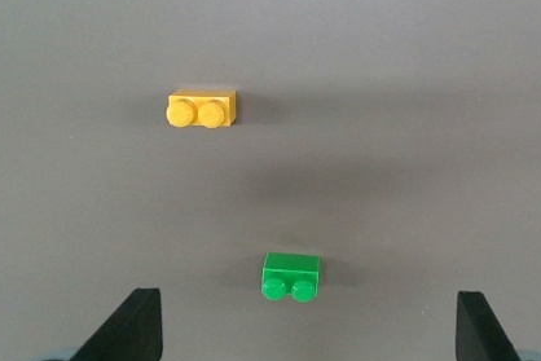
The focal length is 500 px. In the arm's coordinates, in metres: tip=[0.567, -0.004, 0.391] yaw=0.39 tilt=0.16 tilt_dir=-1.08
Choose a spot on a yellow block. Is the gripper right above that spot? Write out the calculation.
Yellow block: pixel (193, 108)
Where the gripper would land: (327, 79)
Gap right in the picture ≈ -0.134 m
Gap up in the picture ≈ -0.015 m
Picture right, in the arm's axes = (cos(yaw), sin(yaw)) = (cos(0.39), sin(0.39)) = (0.925, 0.380)
Picture up, in the arm's axes = (-sin(yaw), cos(yaw)) = (-0.380, 0.925)
Move = gap right * picture right + gap up * picture up = -0.134 * (0.925, 0.380) + (-0.015) * (-0.380, 0.925) = (-0.118, -0.065) m
Target = tip + move = (0.567, -0.004) + (-0.118, -0.065) = (0.449, -0.069) m
Length of the move = sqrt((-0.118)^2 + (-0.065)^2) = 0.135 m
Lined up (within 0.02 m)? 0.135 >= 0.02, so no
